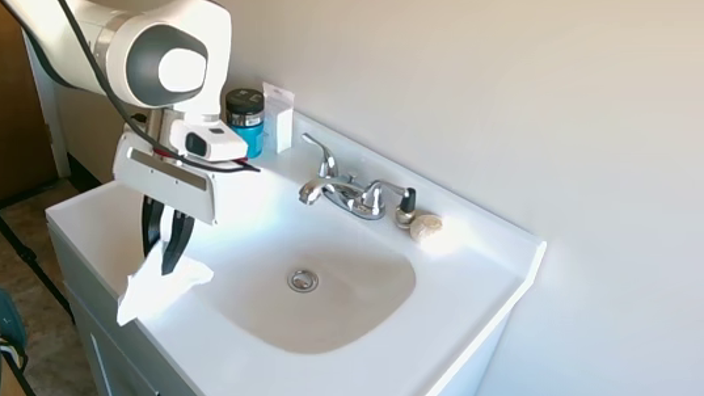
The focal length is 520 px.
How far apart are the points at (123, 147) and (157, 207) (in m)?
0.09
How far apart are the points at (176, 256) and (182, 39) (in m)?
0.28
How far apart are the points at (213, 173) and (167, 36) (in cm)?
16.1
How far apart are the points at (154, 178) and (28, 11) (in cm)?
24.2
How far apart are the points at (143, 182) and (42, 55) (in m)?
0.20
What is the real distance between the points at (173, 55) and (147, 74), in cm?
3.4
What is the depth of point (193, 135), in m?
0.60
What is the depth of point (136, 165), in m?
0.68
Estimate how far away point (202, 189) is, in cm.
61.5
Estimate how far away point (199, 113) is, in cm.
61.9
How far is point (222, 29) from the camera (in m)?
0.60
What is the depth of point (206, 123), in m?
0.62
